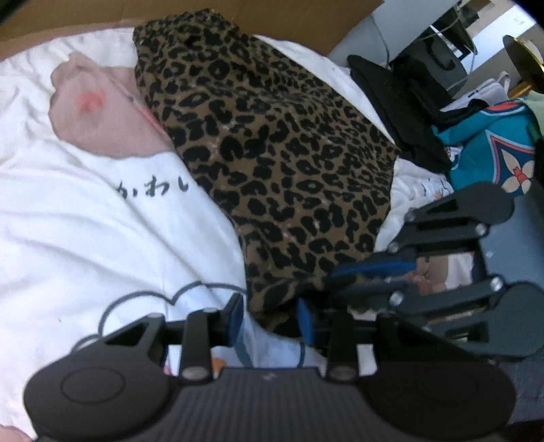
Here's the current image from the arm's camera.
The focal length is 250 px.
**Question:** what is distance of the spot at (227, 166) to the camera
[millimeters]
**Answer:** 212

**Question:** Which object, the spot at (58, 298) or the spot at (264, 208), has more distance to the camera?
**Answer:** spot at (264, 208)

**Question:** From where this photo was taken, how far away is the spot at (325, 258) in millimeters?
**Answer:** 224

**Question:** Depth reading at the spot at (290, 273) in millimeters?
**Answer:** 204

**Question:** Now find how far the spot at (62, 321) is from the spot at (227, 166). [millimeters]
**Answer:** 180

**Question:** Give me the difference in range between the spot at (62, 321) and the spot at (191, 339), the first being farther. [millimeters]
**Answer:** 37

**Question:** Please compute the straight-line distance between the spot at (58, 298) and the spot at (290, 273). [millimeters]
**Answer:** 177

